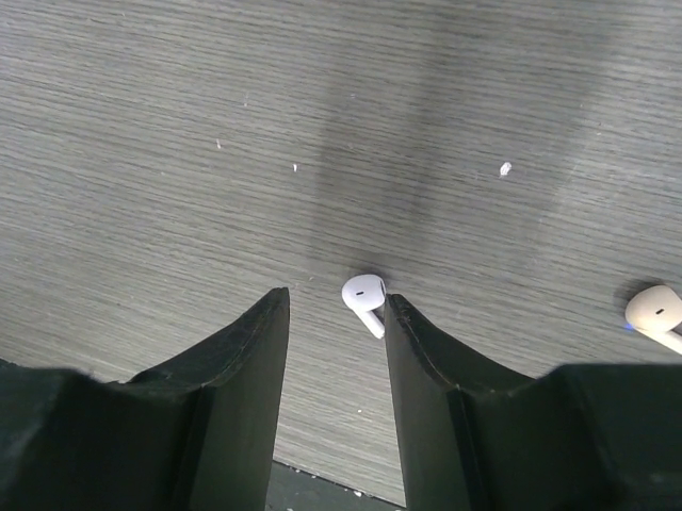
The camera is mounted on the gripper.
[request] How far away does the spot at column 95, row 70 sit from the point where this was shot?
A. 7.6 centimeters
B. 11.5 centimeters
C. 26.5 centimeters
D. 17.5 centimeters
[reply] D
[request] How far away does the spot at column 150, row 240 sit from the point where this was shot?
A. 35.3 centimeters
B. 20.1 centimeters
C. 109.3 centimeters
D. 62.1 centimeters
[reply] B
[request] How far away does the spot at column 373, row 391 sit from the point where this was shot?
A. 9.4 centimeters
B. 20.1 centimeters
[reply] B
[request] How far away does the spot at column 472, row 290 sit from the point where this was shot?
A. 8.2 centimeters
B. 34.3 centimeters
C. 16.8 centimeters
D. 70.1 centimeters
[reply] C
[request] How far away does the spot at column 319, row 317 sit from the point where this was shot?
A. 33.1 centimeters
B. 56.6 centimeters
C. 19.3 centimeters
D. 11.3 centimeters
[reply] C
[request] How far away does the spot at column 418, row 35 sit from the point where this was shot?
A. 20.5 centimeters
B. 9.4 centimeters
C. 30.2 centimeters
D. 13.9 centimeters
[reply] D
